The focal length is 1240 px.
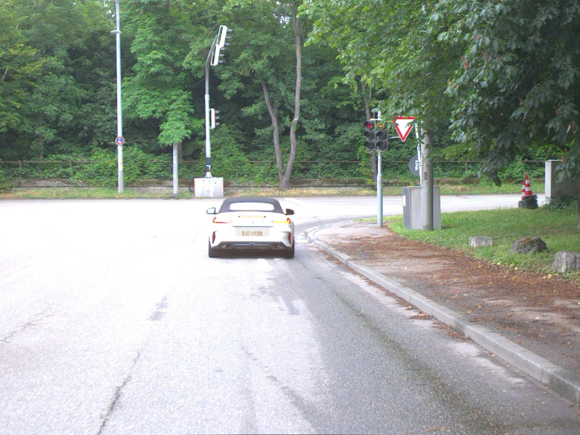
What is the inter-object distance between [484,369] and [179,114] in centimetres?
5258

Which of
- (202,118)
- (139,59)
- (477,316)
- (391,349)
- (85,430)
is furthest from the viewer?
(139,59)

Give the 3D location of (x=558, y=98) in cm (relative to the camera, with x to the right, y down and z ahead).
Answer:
(368, -163, 1710)

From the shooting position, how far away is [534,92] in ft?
62.2

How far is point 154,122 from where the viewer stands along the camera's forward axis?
6435 centimetres

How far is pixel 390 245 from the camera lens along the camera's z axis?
1163 inches

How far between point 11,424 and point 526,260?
14140mm

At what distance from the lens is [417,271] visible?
2118 cm

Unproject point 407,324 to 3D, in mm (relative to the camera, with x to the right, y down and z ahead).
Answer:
(1346, 1215, 14264)

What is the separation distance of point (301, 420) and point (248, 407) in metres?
0.59

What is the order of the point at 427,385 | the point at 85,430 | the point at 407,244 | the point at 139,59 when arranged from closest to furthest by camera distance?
the point at 85,430 < the point at 427,385 < the point at 407,244 < the point at 139,59

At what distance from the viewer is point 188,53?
62.0 meters

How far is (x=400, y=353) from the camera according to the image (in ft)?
38.7

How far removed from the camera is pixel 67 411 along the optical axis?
28.5 feet

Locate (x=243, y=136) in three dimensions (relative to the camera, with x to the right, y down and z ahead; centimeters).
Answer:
(-238, -415, 6411)

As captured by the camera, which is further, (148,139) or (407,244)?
(148,139)

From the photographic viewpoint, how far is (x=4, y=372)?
10.4 m

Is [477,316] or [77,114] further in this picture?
[77,114]

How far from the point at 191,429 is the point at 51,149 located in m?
55.6

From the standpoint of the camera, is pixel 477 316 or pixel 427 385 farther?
pixel 477 316

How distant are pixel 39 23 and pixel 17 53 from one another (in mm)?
6724

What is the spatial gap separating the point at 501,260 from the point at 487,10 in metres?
6.83

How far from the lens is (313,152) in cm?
6315
